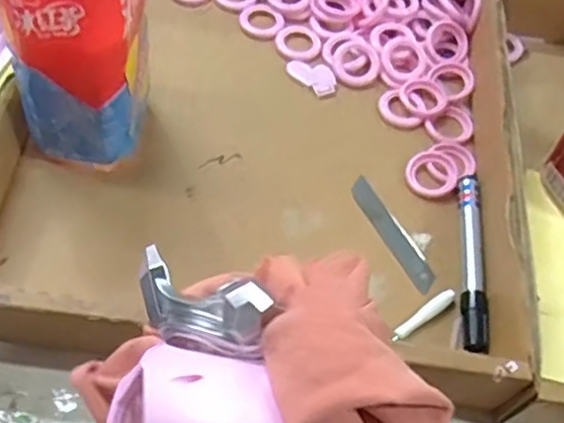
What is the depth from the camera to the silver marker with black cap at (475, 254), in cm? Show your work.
Edges: (471, 175), (475, 353)
True size across the view ≈ 12.1 cm
Size in the image = √((475 - 471)² + (353 - 175)²) = 178 px
Focal length ≈ 670 px
Depth = focal length × true size / size in the image = 670 × 12.1 / 178 = 45.5 cm
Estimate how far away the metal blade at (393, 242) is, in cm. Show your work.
Edges: (355, 181), (431, 288)
True size across the view ≈ 9.3 cm
Size in the image = √((431 - 355)² + (288 - 181)²) = 131 px
Depth = focal length × true size / size in the image = 670 × 9.3 / 131 = 47.6 cm
